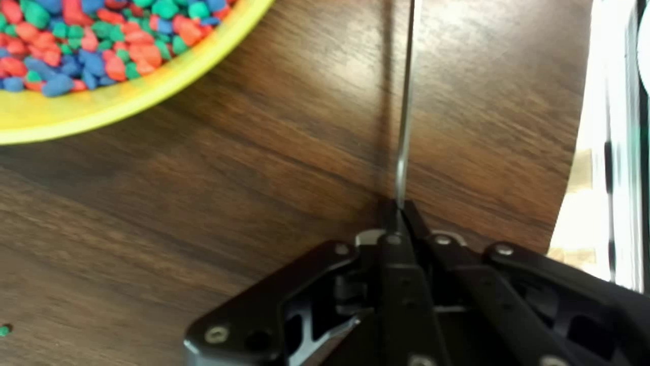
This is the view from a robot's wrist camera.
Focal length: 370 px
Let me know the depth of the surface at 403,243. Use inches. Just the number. 4.9
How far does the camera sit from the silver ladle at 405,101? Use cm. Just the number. 16.6
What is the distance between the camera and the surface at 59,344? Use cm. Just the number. 16.3
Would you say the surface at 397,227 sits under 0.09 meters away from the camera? No
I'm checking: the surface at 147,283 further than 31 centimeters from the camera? No
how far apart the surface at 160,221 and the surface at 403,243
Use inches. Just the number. 4.1
